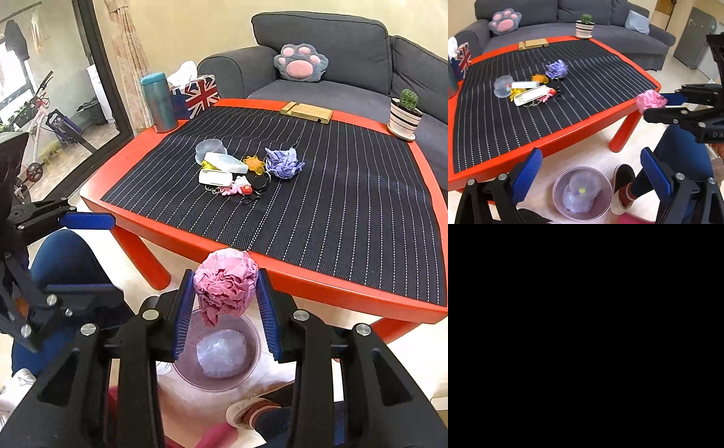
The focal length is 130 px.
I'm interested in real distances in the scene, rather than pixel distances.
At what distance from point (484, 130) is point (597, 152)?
23.84 inches

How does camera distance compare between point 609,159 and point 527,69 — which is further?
point 609,159

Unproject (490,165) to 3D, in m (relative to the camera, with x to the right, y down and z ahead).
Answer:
(-0.156, 0.085, 0.152)

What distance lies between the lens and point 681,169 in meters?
0.216

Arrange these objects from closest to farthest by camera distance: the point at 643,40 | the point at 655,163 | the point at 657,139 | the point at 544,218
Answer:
the point at 655,163
the point at 544,218
the point at 657,139
the point at 643,40

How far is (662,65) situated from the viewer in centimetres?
156.1

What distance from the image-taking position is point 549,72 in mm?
300

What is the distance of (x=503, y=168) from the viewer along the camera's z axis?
17.0 centimetres

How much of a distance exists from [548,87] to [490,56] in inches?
14.83

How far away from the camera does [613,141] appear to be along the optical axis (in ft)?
2.227

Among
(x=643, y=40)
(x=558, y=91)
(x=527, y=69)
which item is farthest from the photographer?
(x=643, y=40)

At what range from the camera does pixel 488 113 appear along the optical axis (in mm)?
215

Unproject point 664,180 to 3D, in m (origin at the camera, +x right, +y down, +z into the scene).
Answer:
(0.050, 0.044, 0.063)

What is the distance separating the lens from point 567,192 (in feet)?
1.648

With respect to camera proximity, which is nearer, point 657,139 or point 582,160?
point 582,160

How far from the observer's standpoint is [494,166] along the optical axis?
0.156 metres

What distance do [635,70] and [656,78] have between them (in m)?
1.265

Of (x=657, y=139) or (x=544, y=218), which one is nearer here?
(x=544, y=218)

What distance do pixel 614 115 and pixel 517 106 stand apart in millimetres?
211

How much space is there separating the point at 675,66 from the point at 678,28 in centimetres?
134.0

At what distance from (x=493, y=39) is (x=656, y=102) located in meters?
1.050

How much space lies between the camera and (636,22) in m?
1.242

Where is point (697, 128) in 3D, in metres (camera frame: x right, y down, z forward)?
(0.098, 0.014, 0.082)
